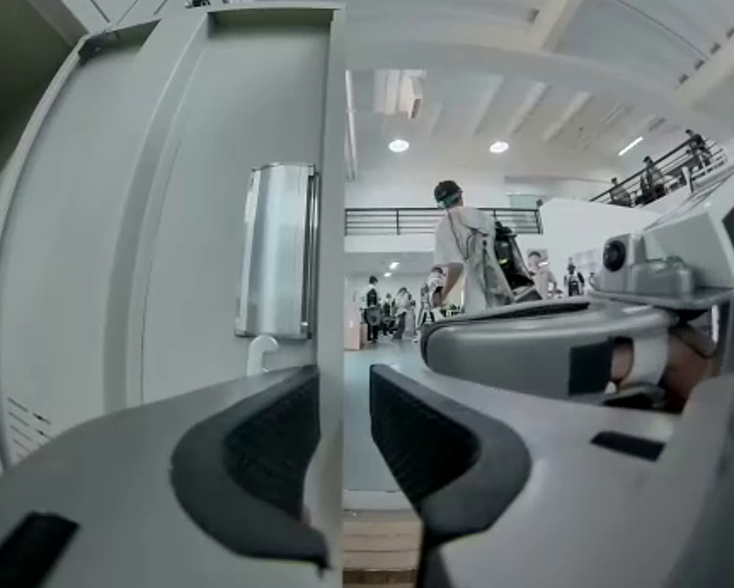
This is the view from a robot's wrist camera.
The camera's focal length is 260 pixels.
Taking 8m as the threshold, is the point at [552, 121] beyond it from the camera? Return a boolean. false
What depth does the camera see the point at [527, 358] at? around 0.09m
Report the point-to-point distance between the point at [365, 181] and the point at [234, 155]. around 6.85m
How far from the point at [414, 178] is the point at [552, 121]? around 3.50m
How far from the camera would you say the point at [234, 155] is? around 0.14m
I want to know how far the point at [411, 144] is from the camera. around 5.35m
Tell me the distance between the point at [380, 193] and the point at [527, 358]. around 6.86m
